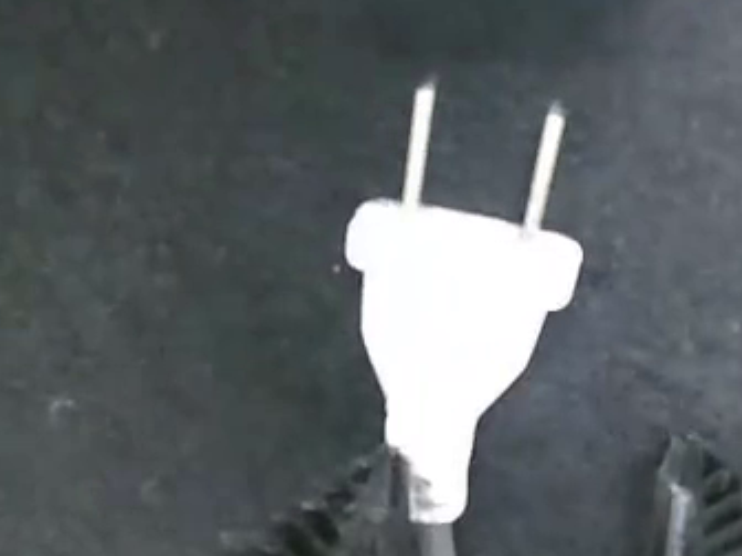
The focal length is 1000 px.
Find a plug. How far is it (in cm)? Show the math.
Position in the image: (462, 287)
Edges: (347, 243), (538, 340)
Size in the image = sqrt((538 - 347)^2 + (340 - 243)^2) = 214 px
Actual size: about 2.4 cm
Distance = focal length * actual size / size in the image = 1000 * 2.4 / 214 = 11.2 cm
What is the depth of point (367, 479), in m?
0.120
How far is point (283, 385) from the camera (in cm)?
12.2
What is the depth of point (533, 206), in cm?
11.1
